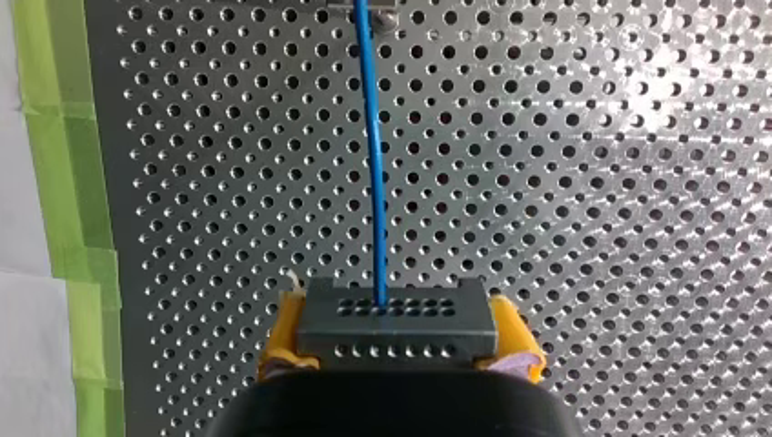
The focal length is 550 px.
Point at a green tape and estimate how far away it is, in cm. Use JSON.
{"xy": [55, 68], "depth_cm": 36.3}
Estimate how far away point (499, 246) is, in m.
0.376
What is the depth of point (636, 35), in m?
0.334
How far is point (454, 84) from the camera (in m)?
0.348
